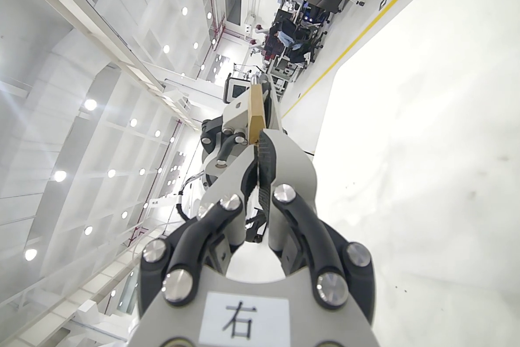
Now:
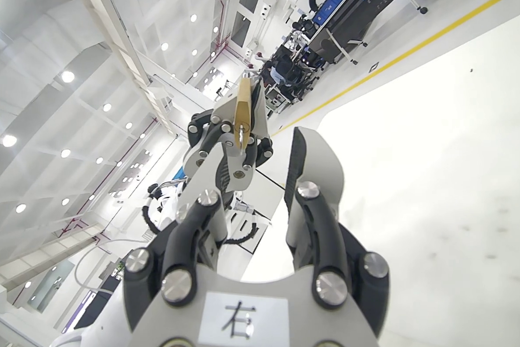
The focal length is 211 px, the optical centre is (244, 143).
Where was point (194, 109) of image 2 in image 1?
[210, 102]
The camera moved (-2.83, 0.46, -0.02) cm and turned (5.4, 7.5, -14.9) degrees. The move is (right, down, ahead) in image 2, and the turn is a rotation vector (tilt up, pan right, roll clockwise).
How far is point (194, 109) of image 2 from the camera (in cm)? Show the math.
Match in image 1: (210, 102)
Lens distortion: small
With the camera's turn undone = (210, 102) rotated by (-5.4, -7.5, 14.9) degrees = (191, 110)
Parallax in x = 191 - 194 = -3 px, too small to triangulate
Depth ≈ 535.7 cm
